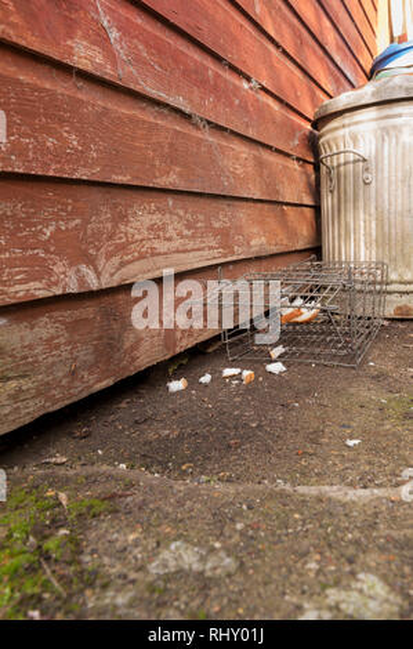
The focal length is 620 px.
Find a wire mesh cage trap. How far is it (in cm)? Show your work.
Position in the image: (305, 312)
Opposite edges: (220, 321), (384, 304)
Apparent size = √((384 − 220)² + (321 − 304)²) = 165 px
Real size ≈ 40.9 cm
Distance from the camera = focal length × real size ÷ apparent size = 620 × 40.9 ÷ 165 = 153.7 cm
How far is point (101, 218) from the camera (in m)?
1.08
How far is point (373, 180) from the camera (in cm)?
166.7
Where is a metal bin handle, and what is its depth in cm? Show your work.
Position in the image: (332, 169)
Opposite edges: (321, 162), (369, 169)
Apparent size = √((369 − 321)² + (169 − 162)²) = 49 px
Real size ≈ 13.1 cm
Distance from the camera = focal length × real size ÷ apparent size = 620 × 13.1 ÷ 49 = 165.8 cm
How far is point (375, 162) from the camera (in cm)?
166.0
